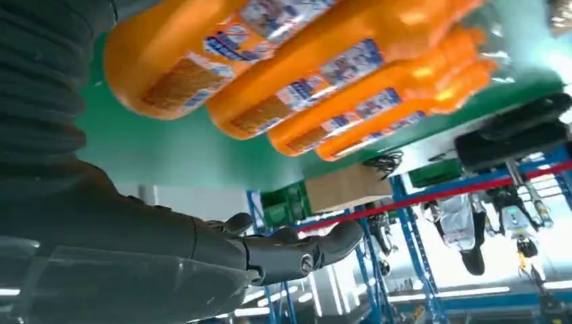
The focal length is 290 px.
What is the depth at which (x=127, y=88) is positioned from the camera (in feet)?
0.730

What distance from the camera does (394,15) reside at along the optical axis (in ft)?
0.736

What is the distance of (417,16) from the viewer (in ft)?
0.734

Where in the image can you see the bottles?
(202, 46)

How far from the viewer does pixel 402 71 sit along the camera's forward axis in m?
0.317

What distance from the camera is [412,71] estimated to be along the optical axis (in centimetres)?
31.6

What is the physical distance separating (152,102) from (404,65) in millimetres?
255

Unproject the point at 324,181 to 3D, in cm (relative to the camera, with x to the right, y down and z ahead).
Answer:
(12.0, 5.3, 91.5)

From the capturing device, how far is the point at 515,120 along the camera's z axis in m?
0.682

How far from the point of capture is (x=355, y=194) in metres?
0.856

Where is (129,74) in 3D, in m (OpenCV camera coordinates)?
(-0.116, -0.066, 0.215)

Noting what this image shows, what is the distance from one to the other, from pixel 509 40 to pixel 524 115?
381mm

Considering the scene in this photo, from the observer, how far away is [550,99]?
0.643 meters
